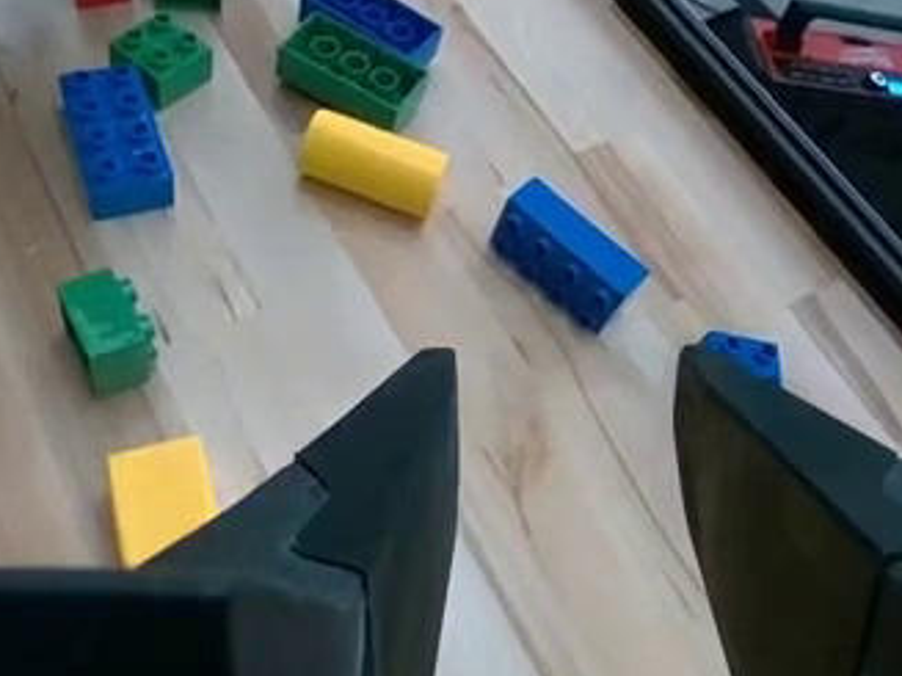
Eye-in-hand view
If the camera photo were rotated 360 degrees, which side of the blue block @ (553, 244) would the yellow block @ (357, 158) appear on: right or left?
Left.

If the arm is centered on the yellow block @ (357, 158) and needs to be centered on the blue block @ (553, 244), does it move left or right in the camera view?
Right.

